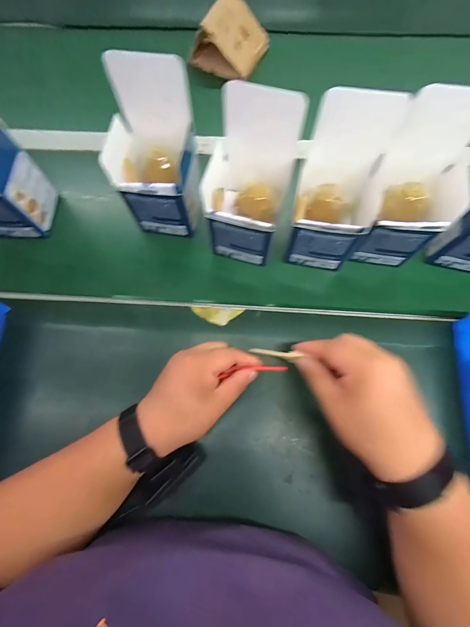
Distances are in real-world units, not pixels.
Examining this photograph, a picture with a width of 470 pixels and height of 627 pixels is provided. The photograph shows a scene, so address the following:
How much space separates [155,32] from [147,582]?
1449mm

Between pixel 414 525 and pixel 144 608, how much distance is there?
0.757 feet

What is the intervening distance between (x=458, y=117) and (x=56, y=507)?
0.52m

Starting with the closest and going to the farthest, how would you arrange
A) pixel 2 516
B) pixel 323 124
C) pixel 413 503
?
pixel 413 503, pixel 2 516, pixel 323 124

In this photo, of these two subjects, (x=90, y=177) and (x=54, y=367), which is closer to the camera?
(x=54, y=367)

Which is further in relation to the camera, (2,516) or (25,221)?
(25,221)

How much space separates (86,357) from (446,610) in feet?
1.56

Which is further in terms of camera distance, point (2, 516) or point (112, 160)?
point (112, 160)

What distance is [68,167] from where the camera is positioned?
17.95 inches

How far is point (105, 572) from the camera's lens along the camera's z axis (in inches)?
8.29

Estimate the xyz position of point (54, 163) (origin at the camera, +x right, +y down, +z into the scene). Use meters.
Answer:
(-0.273, -0.228, 0.431)

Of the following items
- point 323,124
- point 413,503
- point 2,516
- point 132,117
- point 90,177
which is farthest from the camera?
point 90,177

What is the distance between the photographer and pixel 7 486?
0.27 m

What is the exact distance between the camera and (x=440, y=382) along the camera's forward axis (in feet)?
1.26

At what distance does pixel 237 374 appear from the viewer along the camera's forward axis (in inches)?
12.17

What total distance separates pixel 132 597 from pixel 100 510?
0.09 m

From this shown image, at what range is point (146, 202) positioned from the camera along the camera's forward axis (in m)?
0.36

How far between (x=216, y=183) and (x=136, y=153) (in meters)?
0.12

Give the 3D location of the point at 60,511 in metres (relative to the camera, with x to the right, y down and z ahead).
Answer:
(-0.157, 0.178, 0.255)

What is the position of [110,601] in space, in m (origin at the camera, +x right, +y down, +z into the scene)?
(-0.084, 0.194, 0.191)

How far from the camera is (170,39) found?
1.05m

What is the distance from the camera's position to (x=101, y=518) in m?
0.27

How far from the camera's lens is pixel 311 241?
35.1 centimetres
